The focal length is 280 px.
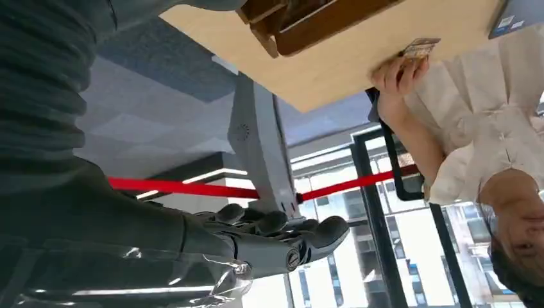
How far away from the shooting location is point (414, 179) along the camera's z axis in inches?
41.61

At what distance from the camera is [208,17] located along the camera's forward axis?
0.34 meters

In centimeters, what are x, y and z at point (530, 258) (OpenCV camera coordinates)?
(60.5, 24.0, 64.7)

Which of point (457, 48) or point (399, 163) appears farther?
point (399, 163)

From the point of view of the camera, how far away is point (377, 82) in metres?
0.55

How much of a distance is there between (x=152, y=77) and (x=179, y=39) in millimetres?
390

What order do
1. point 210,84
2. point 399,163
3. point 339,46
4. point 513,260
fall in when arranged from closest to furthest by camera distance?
point 339,46 → point 513,260 → point 399,163 → point 210,84

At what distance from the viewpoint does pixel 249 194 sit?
1.29 meters

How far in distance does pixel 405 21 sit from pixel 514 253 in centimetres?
63.9

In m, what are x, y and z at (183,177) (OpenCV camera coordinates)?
(-1.166, 0.279, 3.613)

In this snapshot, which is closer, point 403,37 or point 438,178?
point 403,37

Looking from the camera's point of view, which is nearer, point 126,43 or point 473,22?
point 473,22

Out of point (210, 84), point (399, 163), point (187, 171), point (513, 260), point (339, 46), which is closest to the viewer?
point (339, 46)

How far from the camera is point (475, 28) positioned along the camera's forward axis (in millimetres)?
465

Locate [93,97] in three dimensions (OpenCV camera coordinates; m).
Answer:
(-1.159, -0.381, 1.778)

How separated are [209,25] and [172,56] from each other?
4.349 ft

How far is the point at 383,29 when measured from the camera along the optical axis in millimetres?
425

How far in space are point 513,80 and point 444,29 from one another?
0.46 metres

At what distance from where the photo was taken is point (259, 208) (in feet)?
4.25

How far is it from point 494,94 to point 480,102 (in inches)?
1.46

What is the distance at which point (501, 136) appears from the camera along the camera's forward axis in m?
0.74

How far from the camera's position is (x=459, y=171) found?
76.4 cm

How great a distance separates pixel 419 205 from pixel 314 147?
1382 mm
